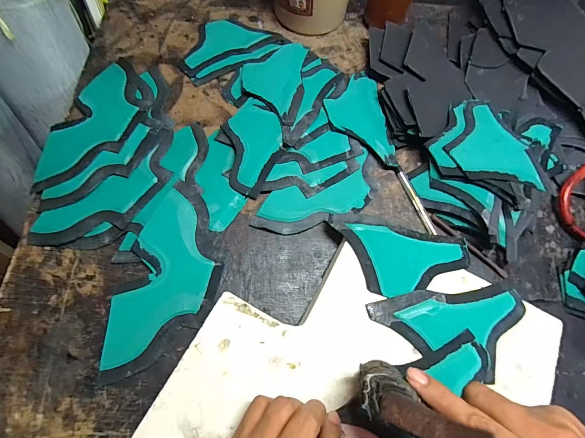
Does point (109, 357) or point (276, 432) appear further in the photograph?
point (109, 357)

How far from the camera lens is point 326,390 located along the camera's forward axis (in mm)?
261

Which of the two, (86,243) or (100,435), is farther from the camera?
(86,243)

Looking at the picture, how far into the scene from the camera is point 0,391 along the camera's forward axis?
0.857 ft

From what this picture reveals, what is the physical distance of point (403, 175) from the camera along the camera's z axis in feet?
1.226

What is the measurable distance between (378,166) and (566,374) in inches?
11.06

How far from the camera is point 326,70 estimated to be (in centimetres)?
41.8

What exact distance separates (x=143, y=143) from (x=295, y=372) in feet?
0.956

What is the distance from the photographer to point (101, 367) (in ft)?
0.893

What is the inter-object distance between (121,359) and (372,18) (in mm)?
521

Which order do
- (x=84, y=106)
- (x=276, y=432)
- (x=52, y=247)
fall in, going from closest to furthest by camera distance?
1. (x=276, y=432)
2. (x=52, y=247)
3. (x=84, y=106)

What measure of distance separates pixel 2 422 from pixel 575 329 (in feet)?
1.754

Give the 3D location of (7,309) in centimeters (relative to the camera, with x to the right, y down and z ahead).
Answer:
(-26.4, 8.4, 28.8)

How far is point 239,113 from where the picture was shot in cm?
37.9

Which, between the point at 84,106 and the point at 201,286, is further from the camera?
the point at 84,106

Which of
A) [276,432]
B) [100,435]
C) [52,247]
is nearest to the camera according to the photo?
[276,432]

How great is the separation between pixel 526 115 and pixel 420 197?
0.185 m

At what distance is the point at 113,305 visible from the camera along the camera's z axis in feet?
0.960

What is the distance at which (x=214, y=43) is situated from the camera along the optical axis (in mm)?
417

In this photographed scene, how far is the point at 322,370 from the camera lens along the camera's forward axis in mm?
268

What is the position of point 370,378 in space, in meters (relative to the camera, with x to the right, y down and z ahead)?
(0.054, 0.109, 0.213)

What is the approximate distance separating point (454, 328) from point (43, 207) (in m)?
0.429

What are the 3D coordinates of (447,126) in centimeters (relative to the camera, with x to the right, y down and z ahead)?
(18.8, -11.3, 37.7)
